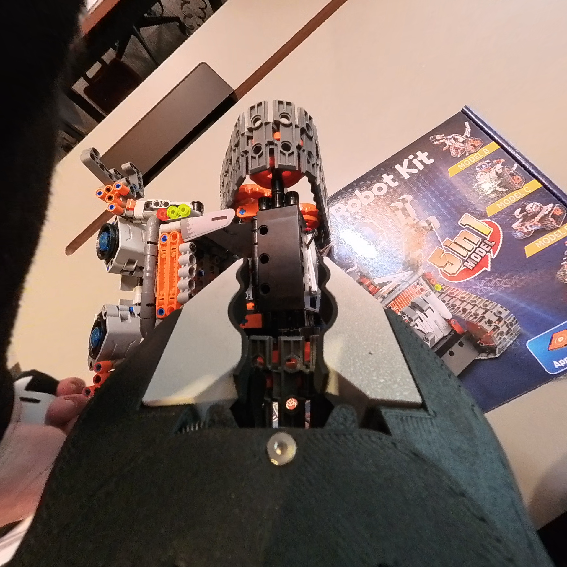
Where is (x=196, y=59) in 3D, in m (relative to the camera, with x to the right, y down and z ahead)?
(-0.144, -0.373, 0.396)

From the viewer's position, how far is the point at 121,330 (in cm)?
16.8

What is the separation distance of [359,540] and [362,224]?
221 mm

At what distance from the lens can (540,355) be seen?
0.176m

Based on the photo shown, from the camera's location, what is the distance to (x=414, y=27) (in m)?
0.312

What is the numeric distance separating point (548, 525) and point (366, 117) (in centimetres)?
44.7

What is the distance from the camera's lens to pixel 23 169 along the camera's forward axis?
0.041 metres

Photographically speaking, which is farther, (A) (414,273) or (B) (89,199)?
(B) (89,199)

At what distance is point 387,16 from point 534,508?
57.5 cm

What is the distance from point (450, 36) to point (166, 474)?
48.7 cm

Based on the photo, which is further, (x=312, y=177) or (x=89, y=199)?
(x=89, y=199)

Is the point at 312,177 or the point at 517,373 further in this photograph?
the point at 517,373

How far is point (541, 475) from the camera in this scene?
208 millimetres

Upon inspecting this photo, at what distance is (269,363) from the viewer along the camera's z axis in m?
0.112

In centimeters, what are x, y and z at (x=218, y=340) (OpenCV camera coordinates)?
(-2.1, 1.9, 7.9)

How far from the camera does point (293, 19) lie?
362 millimetres

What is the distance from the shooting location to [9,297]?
0.192 ft
